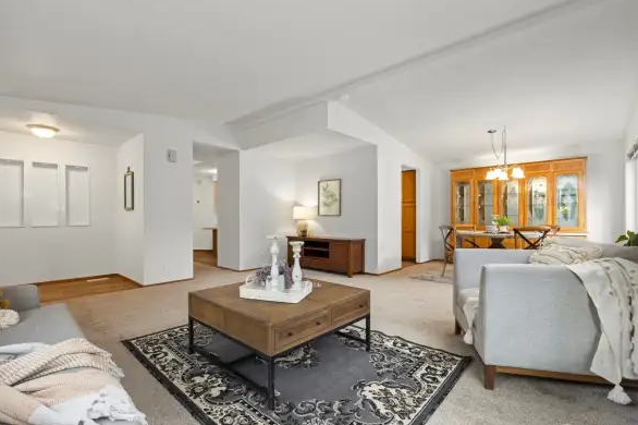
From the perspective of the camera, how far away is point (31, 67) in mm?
3085

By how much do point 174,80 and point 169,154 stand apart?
4.98 feet

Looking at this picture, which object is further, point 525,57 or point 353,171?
point 353,171

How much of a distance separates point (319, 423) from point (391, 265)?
452 cm

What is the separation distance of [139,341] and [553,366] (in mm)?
2906

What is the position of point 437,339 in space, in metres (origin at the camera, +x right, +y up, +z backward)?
(0.99, -1.07, -2.71)

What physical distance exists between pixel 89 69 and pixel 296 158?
3.93 metres

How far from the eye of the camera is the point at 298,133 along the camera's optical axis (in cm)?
485

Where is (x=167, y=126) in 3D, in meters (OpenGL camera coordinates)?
(-2.35, 1.31, -4.87)

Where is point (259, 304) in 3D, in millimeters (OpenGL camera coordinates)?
(-396, -610, -2096)

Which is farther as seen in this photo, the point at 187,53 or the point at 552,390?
the point at 187,53

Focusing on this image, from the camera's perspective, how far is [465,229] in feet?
22.1

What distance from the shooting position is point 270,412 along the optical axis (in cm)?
165

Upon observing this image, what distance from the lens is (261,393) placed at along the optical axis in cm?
182

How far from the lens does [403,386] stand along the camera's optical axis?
1.94 m

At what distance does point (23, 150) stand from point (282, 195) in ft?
13.8

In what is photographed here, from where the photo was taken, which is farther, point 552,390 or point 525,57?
point 525,57

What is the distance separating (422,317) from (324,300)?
5.08 ft

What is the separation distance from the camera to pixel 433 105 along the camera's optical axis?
460 cm

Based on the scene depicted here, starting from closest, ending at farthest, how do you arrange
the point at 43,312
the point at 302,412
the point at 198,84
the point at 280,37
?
the point at 302,412 < the point at 43,312 < the point at 280,37 < the point at 198,84

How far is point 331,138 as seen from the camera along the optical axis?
5094 mm

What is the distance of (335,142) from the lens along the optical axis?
531 centimetres

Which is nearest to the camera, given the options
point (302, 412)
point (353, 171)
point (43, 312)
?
point (302, 412)
